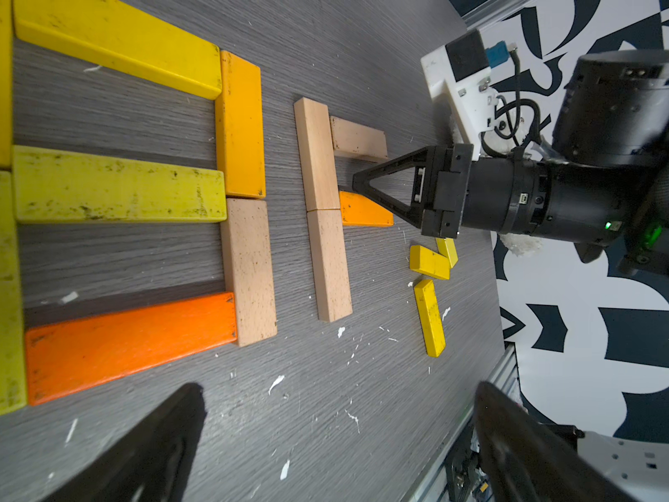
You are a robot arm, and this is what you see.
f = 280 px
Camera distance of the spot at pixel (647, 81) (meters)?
About 0.150 meters.
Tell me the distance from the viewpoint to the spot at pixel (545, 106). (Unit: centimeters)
Its depth is about 61.5 centimeters.
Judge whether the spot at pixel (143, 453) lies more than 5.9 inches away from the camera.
No
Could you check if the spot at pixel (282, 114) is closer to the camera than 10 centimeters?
No
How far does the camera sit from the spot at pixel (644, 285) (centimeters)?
About 53.7 centimeters.
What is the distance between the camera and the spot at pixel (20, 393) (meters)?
0.111 meters.
